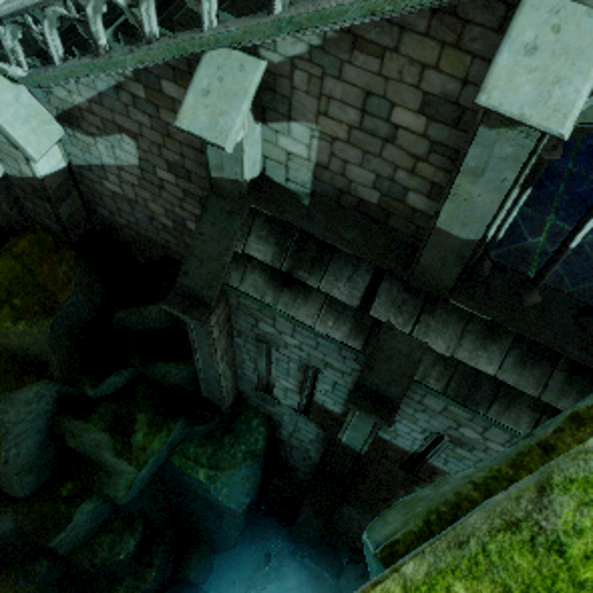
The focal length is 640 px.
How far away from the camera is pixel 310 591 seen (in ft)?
69.2

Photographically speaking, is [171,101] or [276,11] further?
[171,101]

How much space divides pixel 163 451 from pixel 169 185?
6.36 metres

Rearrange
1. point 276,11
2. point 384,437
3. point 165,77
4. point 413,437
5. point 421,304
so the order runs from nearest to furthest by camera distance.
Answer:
point 276,11
point 165,77
point 421,304
point 413,437
point 384,437

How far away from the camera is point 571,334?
8327 millimetres

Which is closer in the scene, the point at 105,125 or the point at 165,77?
the point at 165,77

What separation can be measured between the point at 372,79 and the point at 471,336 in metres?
3.95

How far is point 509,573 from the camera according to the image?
8.66 ft

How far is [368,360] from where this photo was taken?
31.0 ft

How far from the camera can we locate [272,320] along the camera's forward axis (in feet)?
35.5

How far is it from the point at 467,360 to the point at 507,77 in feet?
16.3

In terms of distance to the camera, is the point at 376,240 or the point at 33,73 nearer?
the point at 376,240

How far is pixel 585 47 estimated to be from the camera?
15.0 feet

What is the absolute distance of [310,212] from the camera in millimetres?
8893

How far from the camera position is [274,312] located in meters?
9.88

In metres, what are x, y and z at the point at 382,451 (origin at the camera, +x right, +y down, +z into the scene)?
(1.80, 3.04, 13.87)

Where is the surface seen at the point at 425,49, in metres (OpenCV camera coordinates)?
(1.24, -2.39, 5.84)

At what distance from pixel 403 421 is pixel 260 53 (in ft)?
23.5

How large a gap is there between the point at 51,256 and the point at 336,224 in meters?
5.84

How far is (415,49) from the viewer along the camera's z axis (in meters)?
5.89

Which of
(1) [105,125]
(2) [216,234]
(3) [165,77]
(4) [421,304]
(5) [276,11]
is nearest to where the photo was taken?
(5) [276,11]

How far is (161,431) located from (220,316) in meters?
4.21

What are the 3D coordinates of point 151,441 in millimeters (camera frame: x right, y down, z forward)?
(-2946, 2825, 13965)
